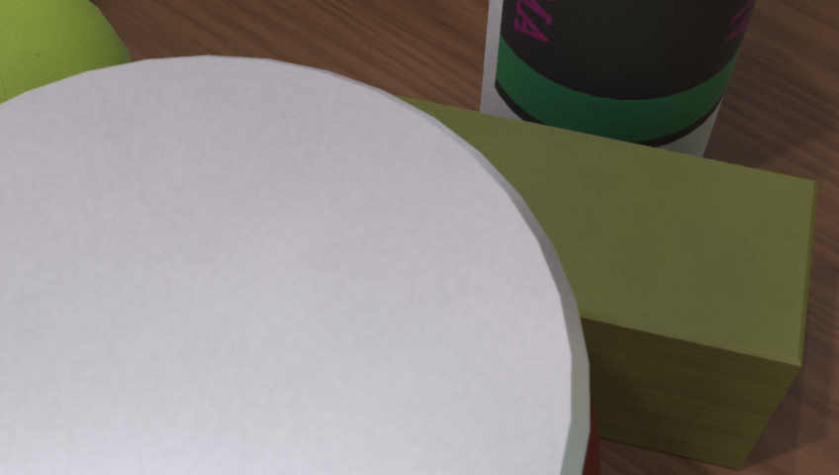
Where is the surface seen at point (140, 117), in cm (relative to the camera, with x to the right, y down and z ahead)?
(-3.0, -1.3, 13.2)

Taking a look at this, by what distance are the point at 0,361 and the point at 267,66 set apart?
0.144 ft

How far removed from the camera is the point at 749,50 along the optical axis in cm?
30.5

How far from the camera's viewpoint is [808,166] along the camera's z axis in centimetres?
28.5

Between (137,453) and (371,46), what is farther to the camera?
(371,46)

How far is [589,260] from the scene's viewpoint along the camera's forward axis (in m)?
0.214

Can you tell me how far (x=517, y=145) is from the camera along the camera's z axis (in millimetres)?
228

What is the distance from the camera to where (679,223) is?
0.719 feet

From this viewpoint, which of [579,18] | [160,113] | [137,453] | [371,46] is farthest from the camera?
[371,46]

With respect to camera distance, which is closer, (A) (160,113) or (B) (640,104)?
(A) (160,113)

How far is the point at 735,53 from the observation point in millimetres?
243

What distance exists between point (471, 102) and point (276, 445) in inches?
7.60

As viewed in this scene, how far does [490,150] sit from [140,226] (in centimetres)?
11.3

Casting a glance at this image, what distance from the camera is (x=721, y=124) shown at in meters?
0.292

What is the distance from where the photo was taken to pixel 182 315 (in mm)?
118

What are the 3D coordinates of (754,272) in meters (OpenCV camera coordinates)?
(0.059, 0.006, 0.213)

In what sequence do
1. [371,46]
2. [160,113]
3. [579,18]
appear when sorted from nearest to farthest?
[160,113] → [579,18] → [371,46]

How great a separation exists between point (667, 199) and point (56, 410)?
13.7cm

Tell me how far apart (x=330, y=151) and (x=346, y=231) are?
10 millimetres

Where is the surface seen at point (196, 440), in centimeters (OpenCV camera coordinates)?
(-2.1, 1.9, 11.1)

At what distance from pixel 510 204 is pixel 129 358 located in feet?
0.136

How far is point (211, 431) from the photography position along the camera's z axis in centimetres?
11.1
